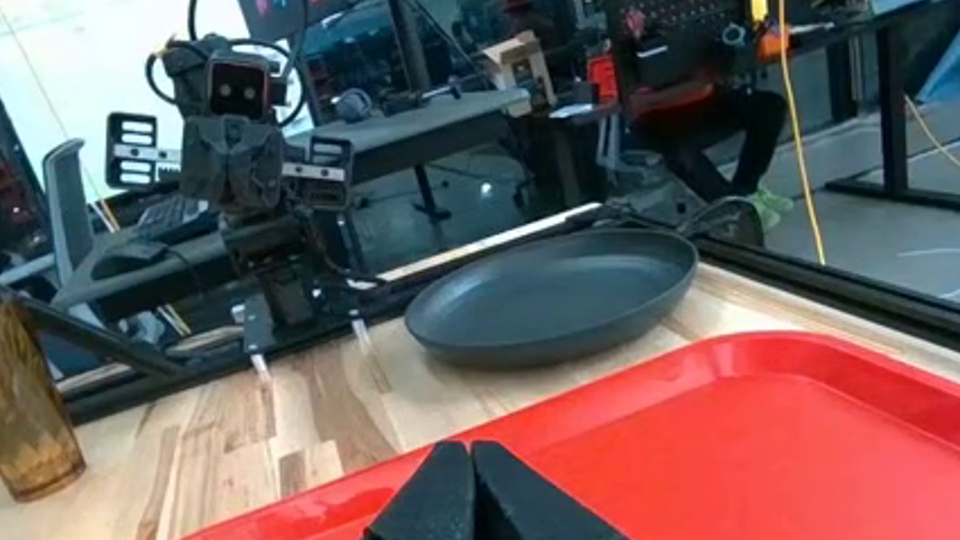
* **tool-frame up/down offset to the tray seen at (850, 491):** down by 131 mm
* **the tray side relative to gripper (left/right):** right
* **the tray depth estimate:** 346 mm
